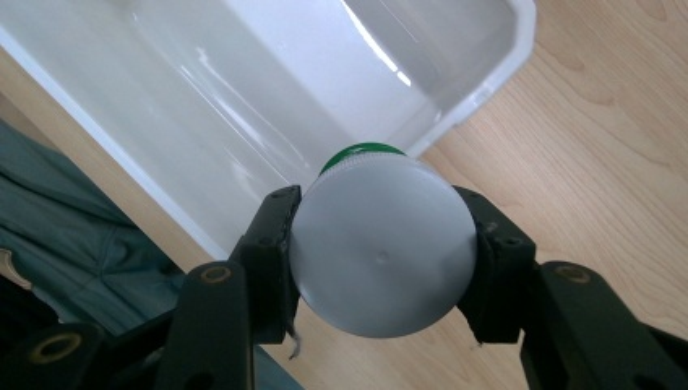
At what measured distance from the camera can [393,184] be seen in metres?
0.079

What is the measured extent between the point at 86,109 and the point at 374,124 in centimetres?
18.3

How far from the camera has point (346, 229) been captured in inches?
3.16

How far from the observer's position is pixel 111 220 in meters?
0.460

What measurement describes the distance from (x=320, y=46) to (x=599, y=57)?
20.2cm

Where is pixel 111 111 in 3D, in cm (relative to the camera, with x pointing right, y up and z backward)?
(-12.2, 4.4, -18.4)

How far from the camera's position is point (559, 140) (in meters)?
0.265

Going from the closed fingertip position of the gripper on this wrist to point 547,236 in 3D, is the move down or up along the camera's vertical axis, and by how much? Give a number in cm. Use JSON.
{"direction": "down", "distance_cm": 2.7}

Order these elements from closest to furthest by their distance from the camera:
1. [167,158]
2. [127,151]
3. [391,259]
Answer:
[391,259]
[127,151]
[167,158]

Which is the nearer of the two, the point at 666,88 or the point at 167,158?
the point at 167,158

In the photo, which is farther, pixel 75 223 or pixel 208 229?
pixel 75 223

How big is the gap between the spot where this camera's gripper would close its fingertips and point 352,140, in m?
0.175

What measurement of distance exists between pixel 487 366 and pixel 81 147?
410 mm

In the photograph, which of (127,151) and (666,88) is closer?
(127,151)

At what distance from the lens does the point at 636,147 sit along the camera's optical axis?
259 mm

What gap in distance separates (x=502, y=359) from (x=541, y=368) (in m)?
0.282

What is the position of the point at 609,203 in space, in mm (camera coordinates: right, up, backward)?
(205, -7, -270)

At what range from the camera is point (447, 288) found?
3.23 inches

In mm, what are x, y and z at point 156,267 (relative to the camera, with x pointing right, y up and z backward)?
(-247, -96, -465)

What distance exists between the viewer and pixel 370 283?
0.270 feet

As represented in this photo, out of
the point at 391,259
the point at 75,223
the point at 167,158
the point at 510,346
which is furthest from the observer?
the point at 75,223

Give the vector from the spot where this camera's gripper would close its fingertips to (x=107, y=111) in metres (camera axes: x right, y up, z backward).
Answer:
(-0.131, 0.050, -0.069)

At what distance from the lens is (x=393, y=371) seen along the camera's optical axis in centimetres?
32.1

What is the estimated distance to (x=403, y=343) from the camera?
31.4 centimetres

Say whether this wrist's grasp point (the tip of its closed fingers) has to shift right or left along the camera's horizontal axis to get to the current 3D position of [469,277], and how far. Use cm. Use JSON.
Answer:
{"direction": "right", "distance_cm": 2.0}

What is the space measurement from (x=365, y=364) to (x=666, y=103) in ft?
1.029

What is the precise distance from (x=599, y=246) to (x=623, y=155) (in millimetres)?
72
